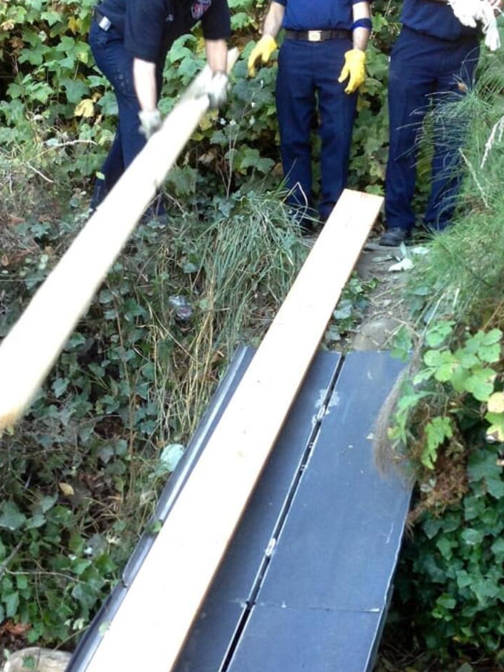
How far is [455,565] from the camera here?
348 cm

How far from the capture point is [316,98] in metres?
5.22

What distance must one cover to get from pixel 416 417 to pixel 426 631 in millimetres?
860

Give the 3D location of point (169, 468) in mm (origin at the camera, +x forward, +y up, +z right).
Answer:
(3909, -525, -328)

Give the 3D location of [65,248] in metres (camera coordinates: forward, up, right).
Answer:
(4.35, 0.38, -0.82)

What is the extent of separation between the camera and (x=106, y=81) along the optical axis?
596 centimetres

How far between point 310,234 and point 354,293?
2.77 feet

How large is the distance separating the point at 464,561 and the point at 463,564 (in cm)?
1

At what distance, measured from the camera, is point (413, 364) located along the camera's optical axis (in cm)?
361

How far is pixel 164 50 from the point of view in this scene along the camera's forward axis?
464 centimetres

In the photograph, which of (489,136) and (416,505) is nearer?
(416,505)

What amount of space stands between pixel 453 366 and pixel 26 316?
1550 mm

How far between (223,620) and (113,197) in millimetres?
1848

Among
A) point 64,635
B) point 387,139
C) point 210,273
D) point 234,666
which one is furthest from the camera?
point 387,139

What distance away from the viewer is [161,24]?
4.47 meters

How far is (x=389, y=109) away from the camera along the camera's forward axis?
5012 millimetres

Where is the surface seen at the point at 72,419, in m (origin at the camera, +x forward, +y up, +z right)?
(4.08, -0.35, -0.74)

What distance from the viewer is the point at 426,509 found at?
3452 mm

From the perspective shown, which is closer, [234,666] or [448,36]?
[234,666]

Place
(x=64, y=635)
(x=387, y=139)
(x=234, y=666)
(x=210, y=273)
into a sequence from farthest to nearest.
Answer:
(x=387, y=139), (x=210, y=273), (x=64, y=635), (x=234, y=666)

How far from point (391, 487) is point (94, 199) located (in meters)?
2.27

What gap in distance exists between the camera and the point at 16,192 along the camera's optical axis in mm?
4495

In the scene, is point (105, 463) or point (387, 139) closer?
point (105, 463)
